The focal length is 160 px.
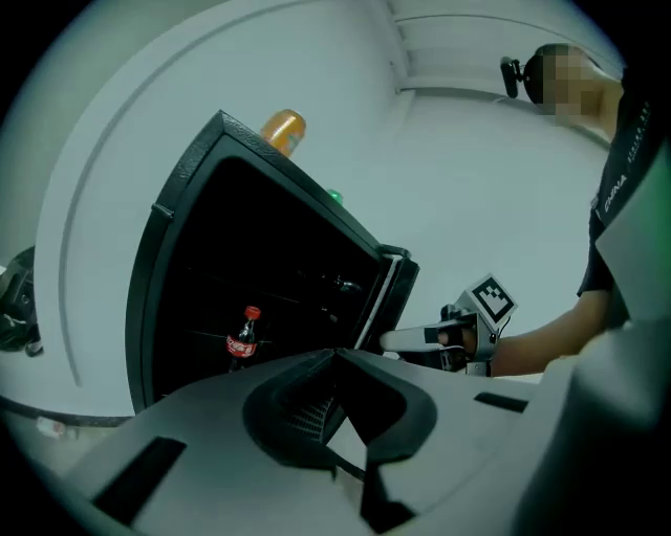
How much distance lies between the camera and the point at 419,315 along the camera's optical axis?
1.894 feet

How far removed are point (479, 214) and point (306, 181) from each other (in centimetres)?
77.8

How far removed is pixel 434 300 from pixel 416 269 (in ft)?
1.154

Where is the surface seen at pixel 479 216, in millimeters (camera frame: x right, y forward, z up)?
(633, 543, 231)

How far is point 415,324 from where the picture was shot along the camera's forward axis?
0.577 m

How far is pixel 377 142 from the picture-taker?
2.781 feet

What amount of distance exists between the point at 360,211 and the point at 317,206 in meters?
0.663

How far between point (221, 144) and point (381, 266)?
32.5 centimetres

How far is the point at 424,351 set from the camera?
171 millimetres

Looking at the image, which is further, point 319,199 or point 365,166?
point 365,166

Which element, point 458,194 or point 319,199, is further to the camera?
point 458,194

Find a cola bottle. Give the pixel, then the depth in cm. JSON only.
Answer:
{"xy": [242, 338], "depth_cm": 25.6}

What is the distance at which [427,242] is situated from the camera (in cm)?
63.3

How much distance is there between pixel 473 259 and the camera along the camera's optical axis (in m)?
0.527

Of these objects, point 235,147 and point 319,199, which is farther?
point 319,199

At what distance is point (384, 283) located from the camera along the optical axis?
32.3 centimetres

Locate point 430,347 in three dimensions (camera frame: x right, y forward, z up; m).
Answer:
(0.115, 0.167, -0.098)

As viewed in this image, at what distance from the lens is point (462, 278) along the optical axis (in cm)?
53.2
